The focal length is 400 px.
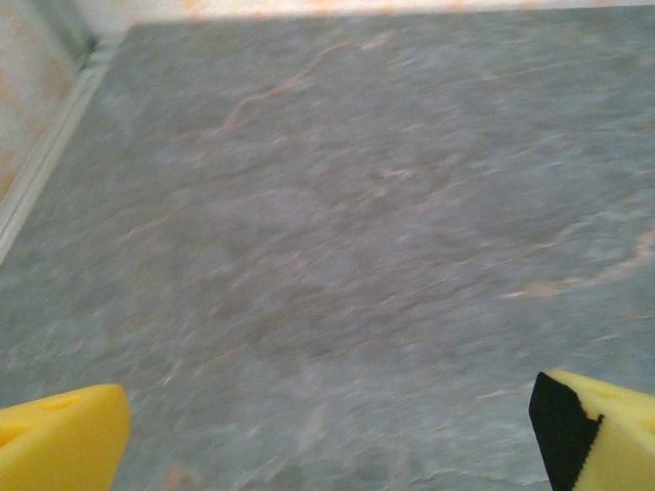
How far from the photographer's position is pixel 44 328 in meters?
0.268

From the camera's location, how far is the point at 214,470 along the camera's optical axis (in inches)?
8.51

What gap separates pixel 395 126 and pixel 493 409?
22.4 cm

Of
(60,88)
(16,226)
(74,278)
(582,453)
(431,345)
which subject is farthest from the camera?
(60,88)

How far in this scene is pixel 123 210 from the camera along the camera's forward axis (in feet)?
1.030

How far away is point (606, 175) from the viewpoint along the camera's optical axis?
0.955ft

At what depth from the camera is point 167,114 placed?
0.368 metres

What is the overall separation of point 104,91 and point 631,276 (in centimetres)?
46.6

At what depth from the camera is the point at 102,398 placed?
0.283 ft

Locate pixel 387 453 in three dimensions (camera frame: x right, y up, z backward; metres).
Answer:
(0.034, -0.110, -0.213)

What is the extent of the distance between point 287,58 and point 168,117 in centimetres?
12.8

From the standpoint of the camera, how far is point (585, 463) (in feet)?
0.244

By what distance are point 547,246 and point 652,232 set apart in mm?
70

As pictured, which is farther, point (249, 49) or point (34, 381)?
point (249, 49)

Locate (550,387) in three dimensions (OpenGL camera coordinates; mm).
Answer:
(49, -30, -86)

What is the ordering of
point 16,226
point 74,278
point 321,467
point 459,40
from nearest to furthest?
point 321,467, point 74,278, point 16,226, point 459,40

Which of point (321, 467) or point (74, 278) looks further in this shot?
point (74, 278)

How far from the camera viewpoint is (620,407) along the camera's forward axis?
0.072 meters

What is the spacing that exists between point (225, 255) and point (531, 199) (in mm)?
222

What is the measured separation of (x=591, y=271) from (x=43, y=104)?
0.541 m

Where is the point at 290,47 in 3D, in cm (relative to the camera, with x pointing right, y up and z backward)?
(-3.3, 20.0, -40.3)

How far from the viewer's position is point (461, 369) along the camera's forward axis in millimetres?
231

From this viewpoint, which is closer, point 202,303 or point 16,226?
point 202,303
